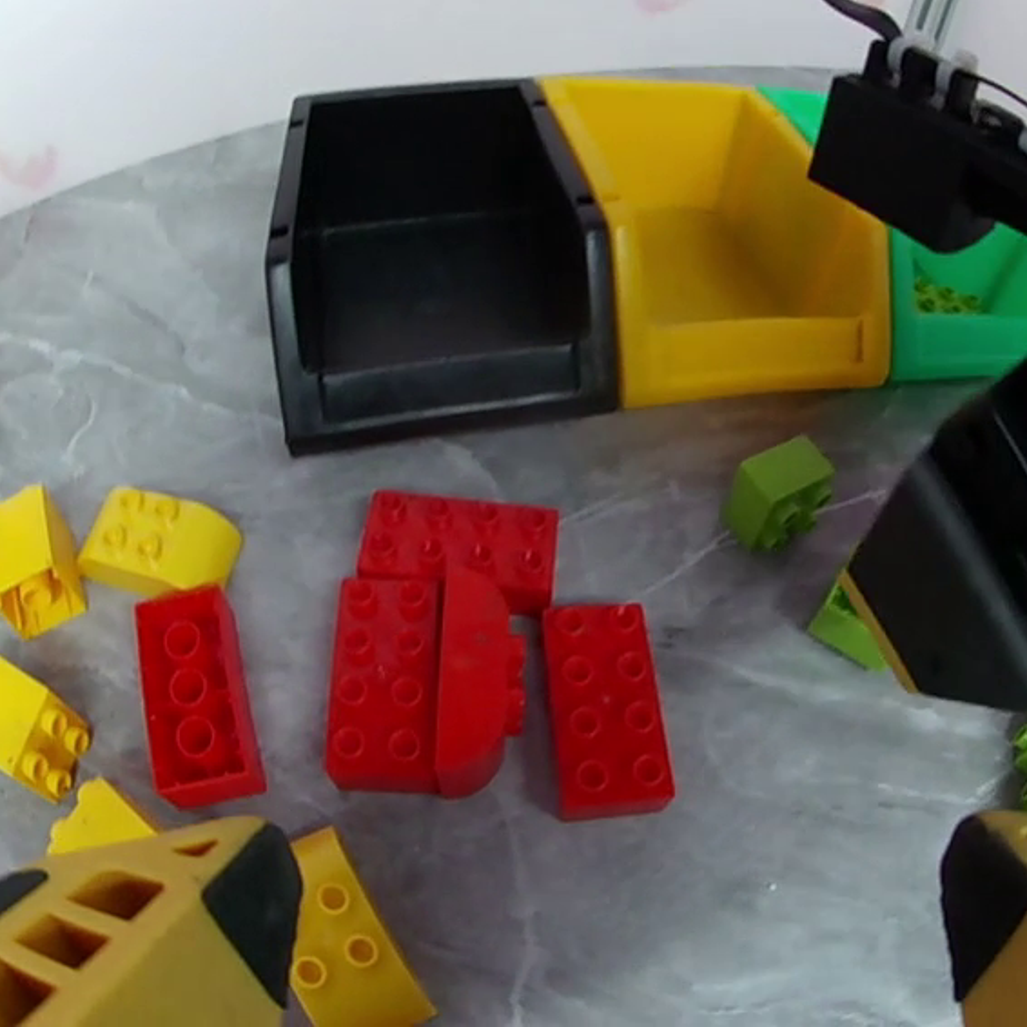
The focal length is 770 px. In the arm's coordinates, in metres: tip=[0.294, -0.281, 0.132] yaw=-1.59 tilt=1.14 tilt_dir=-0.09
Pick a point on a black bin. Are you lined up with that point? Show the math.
Black bin: pixel (429, 269)
Going straight down, the gripper lands at: (558, 933)
Error right in the picture ≈ -0.076 m
Error up in the picture ≈ 0.281 m
Picture right, in the arm's axes = (cos(yaw), sin(yaw)) = (cos(-1.59), sin(-1.59)) = (-0.019, -1.000)
Picture up, in the arm's axes = (-sin(yaw), cos(yaw)) = (1.000, -0.019)
Move = error right × picture right + error up × picture up = -0.076 × (-0.019, -1.000) + 0.281 × (1.000, -0.019) = (0.282, 0.071) m
Goal = tip + move = (0.294, -0.281) + (0.282, 0.071) = (0.576, -0.210) m
Distance to move = √(0.282² + 0.071²) = 0.291 m
Lined up (within 0.02 m)? 0.291 ≥ 0.02, so no
